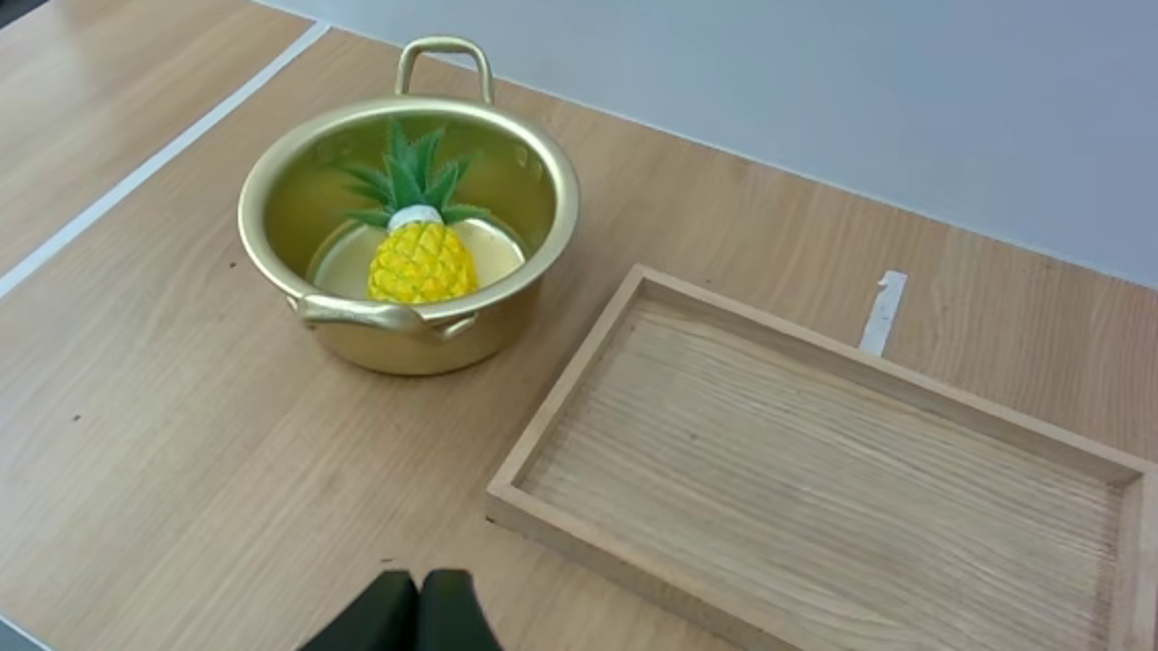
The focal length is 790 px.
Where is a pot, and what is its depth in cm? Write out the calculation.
Pixel: (300, 239)
Edges: (333, 112), (514, 340)
Size in the image = sqrt((514 - 333)**2 + (340 - 112)**2) = 291 px
True size ~ 15.8 cm
Distance from the camera = focal length * true size / size in the image = 790 * 15.8 / 291 = 42.9 cm
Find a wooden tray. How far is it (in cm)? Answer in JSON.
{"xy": [920, 546], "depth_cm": 34.3}
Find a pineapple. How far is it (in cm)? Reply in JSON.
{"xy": [422, 265], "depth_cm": 38.9}
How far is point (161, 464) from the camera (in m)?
0.376
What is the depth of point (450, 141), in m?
0.438
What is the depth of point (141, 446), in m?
0.382
